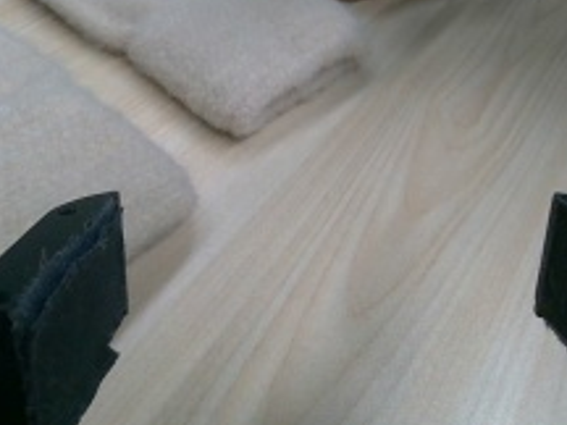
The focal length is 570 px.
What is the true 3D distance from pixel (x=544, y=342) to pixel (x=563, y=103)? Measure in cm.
The distance is about 11.7 cm.

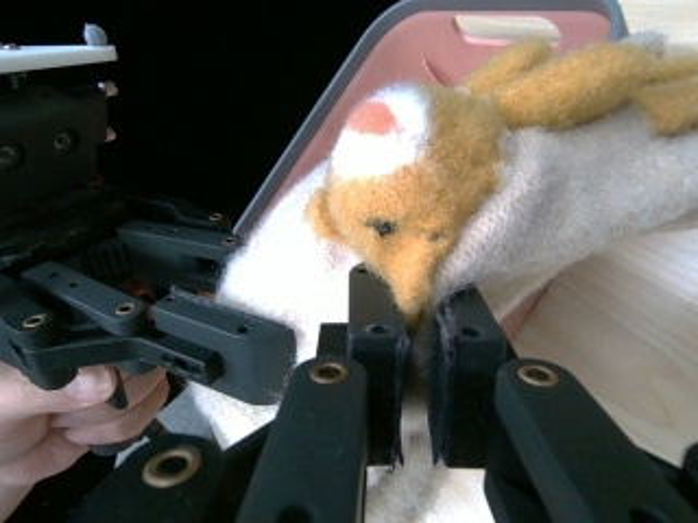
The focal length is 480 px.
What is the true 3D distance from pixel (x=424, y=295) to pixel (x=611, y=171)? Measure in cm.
The distance is about 4.5 cm.

